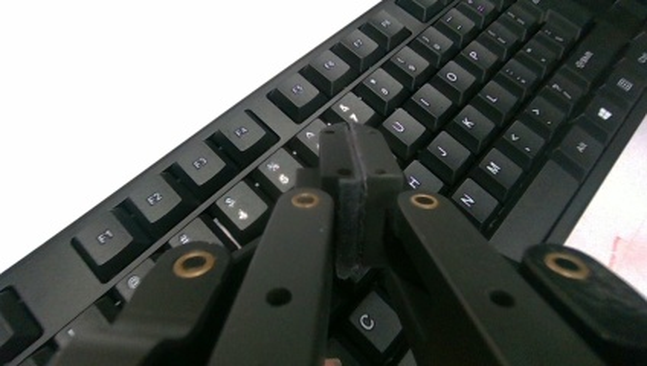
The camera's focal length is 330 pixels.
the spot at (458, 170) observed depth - 12.5 cm
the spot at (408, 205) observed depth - 7.7 cm
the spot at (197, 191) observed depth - 11.4 cm
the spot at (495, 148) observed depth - 13.0 cm
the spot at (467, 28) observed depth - 15.5 cm
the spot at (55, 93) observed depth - 14.8 cm
